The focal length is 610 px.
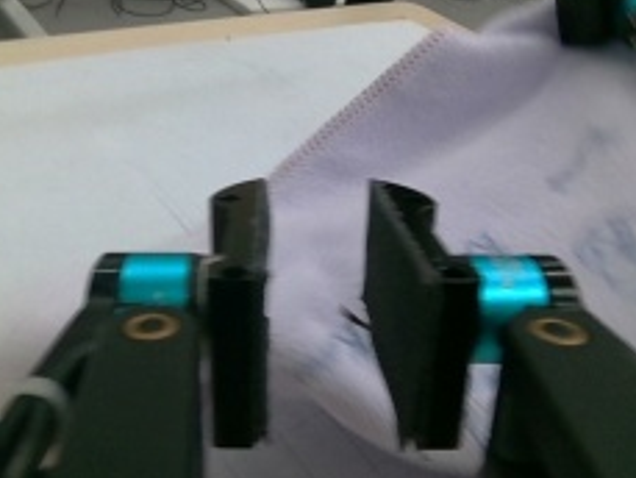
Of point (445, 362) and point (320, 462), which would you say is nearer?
point (445, 362)

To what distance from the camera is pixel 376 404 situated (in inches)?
5.14

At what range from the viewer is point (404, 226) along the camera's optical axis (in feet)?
0.30

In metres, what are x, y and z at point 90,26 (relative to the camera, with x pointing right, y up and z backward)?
(-0.723, 0.675, -1.818)

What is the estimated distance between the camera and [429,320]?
0.08 meters

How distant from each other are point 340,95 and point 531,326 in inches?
12.98

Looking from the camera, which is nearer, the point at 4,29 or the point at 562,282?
the point at 562,282

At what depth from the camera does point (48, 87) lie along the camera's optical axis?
0.32 meters

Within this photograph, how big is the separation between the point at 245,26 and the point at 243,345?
1.473 ft

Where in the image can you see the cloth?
(573,193)

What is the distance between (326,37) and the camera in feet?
1.50

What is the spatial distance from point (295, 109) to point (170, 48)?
99mm

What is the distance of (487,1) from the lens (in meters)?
2.98

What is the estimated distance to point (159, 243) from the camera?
0.805ft

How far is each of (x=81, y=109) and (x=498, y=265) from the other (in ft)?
0.91

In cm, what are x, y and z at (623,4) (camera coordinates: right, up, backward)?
(10.1, 7.8, -20.5)

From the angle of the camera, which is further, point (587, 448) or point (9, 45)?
point (9, 45)

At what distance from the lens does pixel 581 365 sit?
69mm
